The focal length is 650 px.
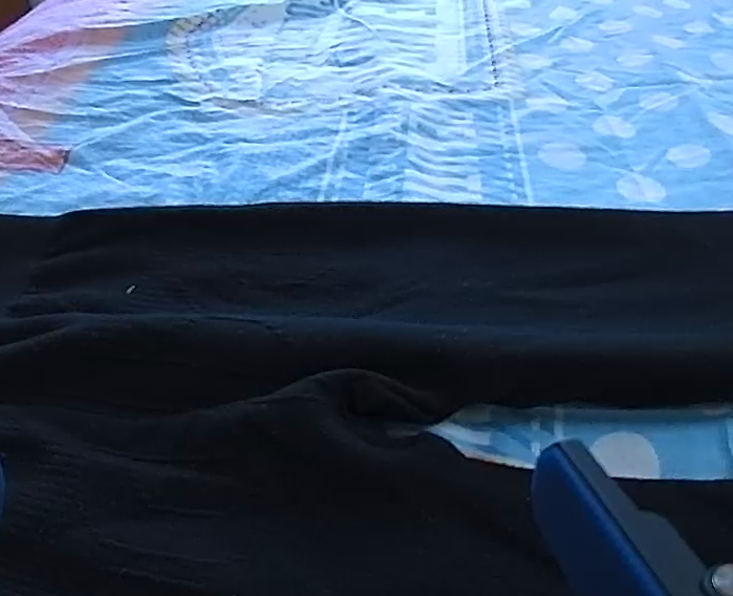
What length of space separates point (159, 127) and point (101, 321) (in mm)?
252

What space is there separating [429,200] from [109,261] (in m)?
0.18

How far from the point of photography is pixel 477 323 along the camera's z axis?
285 millimetres

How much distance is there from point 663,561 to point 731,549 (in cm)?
15.9

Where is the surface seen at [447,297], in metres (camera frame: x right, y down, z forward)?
(0.038, 0.000, 0.300)

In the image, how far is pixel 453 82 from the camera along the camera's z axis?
0.48 metres

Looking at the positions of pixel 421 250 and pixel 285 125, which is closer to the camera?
pixel 421 250

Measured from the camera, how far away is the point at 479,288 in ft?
0.99

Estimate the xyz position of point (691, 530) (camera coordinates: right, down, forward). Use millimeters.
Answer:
(123, 85, 205)

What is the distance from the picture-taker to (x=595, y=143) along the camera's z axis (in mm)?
400

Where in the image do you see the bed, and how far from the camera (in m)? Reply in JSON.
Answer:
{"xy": [494, 72], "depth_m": 0.487}

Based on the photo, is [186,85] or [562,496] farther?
[186,85]

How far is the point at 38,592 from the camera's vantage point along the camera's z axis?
19.0cm

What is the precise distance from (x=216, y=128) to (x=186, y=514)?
12.78 inches

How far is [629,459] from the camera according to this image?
0.773 ft

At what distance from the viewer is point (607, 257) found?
1.028ft

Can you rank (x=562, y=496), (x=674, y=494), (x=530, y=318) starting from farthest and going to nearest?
1. (x=530, y=318)
2. (x=674, y=494)
3. (x=562, y=496)

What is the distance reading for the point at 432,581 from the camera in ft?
0.64
